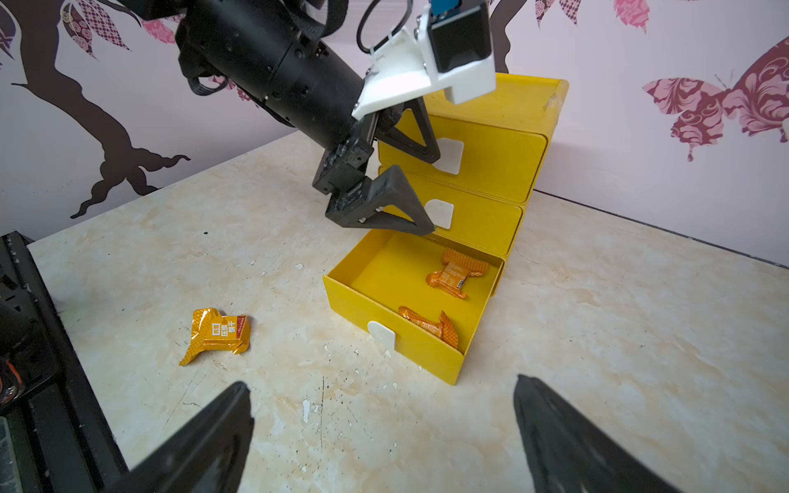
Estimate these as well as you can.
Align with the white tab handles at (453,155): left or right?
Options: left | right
right
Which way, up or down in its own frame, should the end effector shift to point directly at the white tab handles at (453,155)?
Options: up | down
up
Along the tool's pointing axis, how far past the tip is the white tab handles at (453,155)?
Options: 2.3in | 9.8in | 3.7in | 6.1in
9.8in
